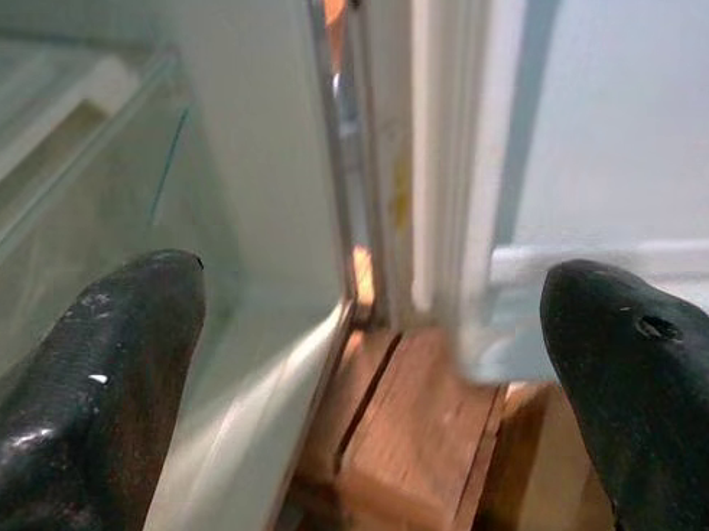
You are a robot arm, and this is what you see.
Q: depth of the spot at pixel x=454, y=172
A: approximately 0.273m
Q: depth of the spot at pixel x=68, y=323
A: approximately 0.069m
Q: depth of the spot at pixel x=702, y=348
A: approximately 0.069m
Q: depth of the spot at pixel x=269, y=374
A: approximately 0.426m
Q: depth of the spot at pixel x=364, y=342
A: approximately 0.500m
